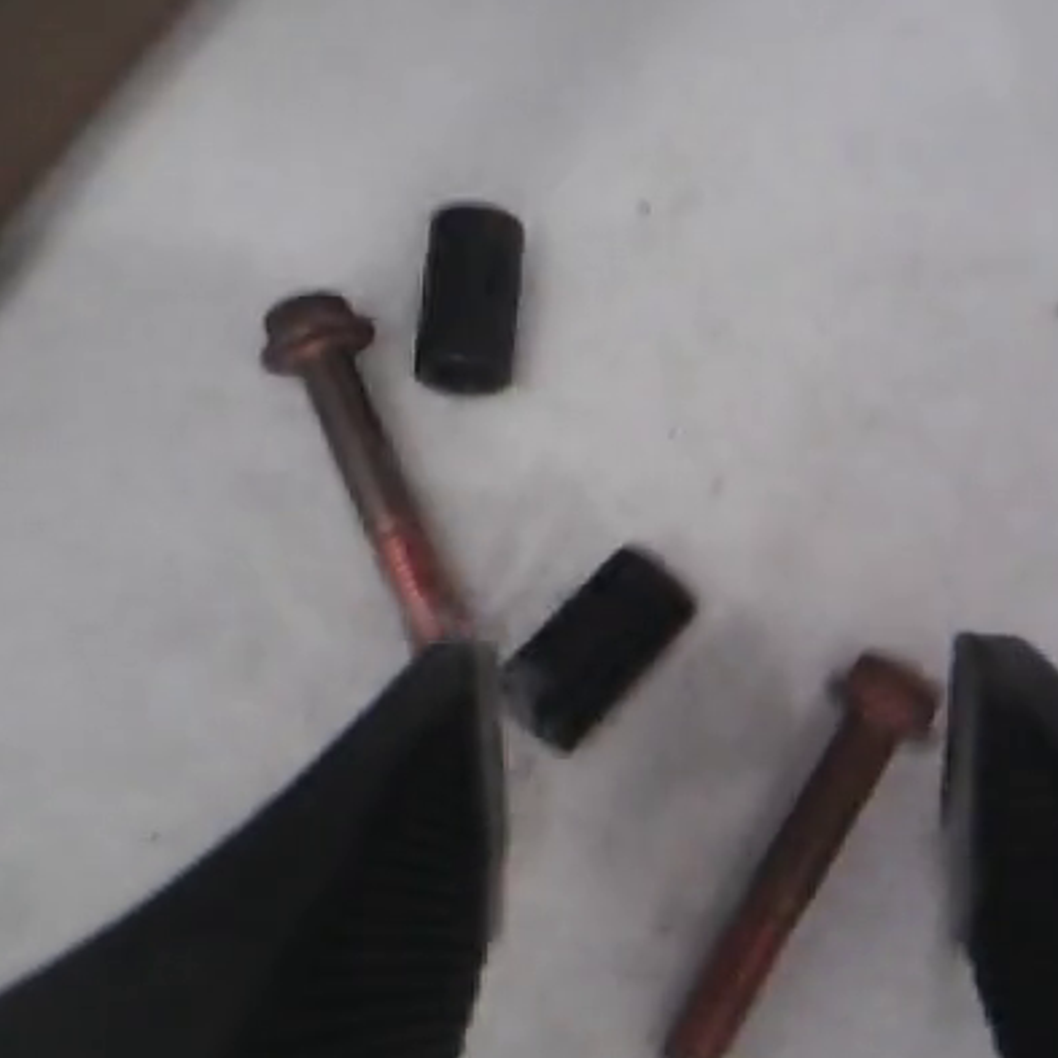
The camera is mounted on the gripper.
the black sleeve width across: 17 mm.
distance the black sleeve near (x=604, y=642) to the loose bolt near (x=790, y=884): 44 mm.
